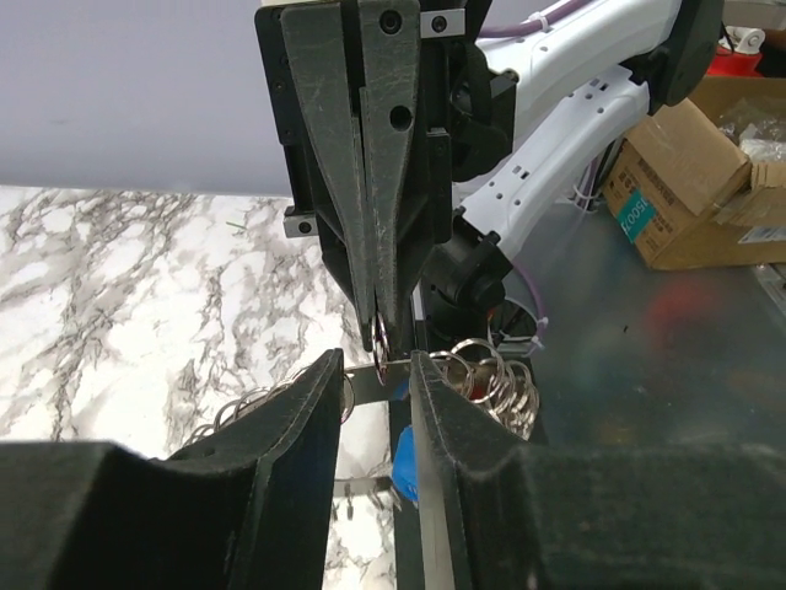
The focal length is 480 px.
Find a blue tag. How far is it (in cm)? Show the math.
Location: (636, 212)
Opposite edges: (623, 229), (646, 200)
Span in pixels = sqrt((646 - 623)**2 + (229 - 200)**2) = 37 px
Physical span ~ 5.4 cm
Distance from the camera = focal length * physical span / span in pixels = 480 * 5.4 / 37 = 70.1 cm
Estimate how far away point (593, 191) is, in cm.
76.6
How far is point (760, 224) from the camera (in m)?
0.618
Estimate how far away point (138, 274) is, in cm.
58.5
